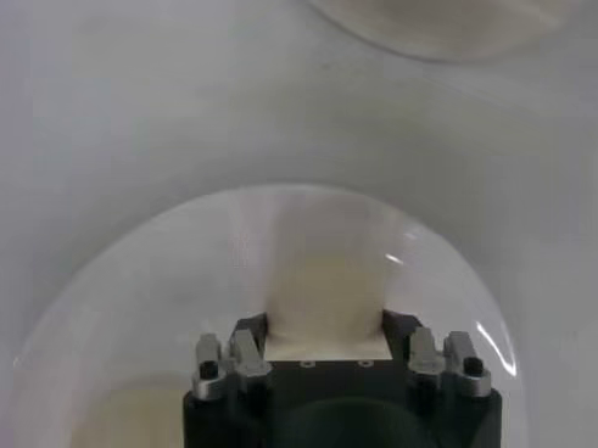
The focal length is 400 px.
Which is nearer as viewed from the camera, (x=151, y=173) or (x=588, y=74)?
(x=151, y=173)

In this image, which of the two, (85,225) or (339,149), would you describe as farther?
(339,149)

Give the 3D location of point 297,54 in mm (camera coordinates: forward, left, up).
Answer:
(255, 1, 107)

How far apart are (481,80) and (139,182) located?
0.24m

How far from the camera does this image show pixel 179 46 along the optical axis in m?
0.24

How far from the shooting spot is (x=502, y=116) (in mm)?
282

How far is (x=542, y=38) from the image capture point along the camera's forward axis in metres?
0.29

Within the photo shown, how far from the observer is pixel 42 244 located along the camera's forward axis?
8.87 inches

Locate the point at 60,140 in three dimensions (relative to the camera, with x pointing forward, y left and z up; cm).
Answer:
(22.8, 13.4, 4.7)

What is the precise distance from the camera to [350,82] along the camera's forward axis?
26.1 centimetres

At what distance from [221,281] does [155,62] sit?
0.14 metres

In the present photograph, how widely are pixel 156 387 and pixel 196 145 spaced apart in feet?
0.47

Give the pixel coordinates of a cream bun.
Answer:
[327,298]

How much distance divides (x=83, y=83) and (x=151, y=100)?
0.04 meters

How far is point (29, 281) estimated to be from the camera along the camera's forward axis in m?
0.22

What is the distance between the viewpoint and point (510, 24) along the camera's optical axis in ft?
0.92

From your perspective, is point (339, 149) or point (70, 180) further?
point (339, 149)

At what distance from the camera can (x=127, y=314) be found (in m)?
0.22
